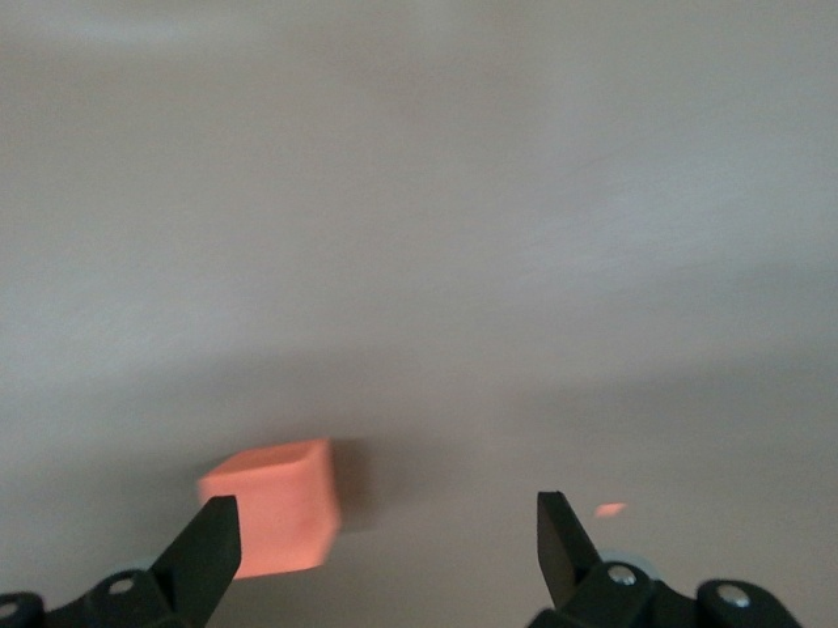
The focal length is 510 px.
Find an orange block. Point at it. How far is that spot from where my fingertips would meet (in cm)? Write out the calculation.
Where the fingertips would meet: pixel (388, 500), depth: about 16.4 cm
Orange block: pixel (280, 484), depth: about 30.1 cm
Ahead = object depth - fingertip depth = 30.1 - 16.4 = 13.7 cm
Right of the fingertips: about -7.4 cm
Down from the fingertips: about 4.1 cm
Straight-line distance = sqrt(ahead^2 + right^2 + down^2) = sqrt(13.7^2 + (-7.4)^2 + 4.1^2) = 16.1 cm
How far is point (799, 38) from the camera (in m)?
0.327
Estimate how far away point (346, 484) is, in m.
0.347
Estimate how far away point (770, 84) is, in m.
0.328
